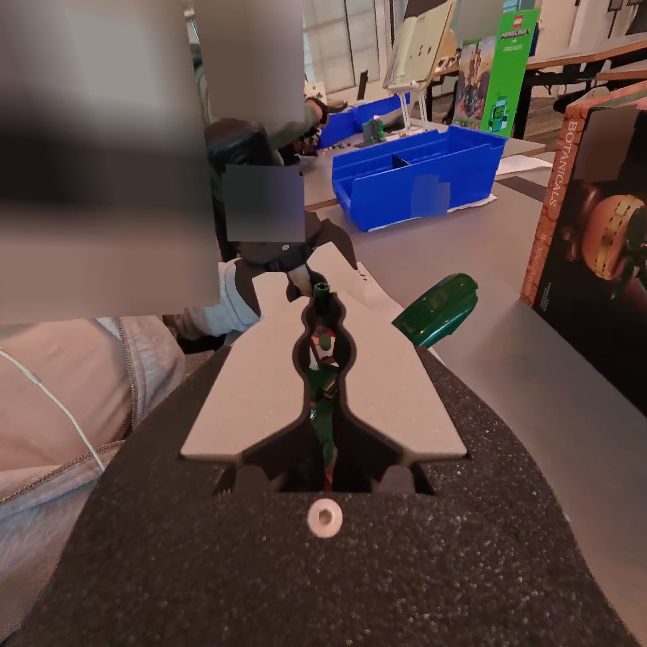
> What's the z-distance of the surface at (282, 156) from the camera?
Roughly 1123 millimeters
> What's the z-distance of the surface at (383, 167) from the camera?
Roughly 674 millimeters
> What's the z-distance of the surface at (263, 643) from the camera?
Roughly 38 millimeters
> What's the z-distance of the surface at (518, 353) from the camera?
Roughly 282 millimeters
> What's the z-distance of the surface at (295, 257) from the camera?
Roughly 232 millimeters
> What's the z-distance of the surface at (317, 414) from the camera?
Roughly 180 millimeters
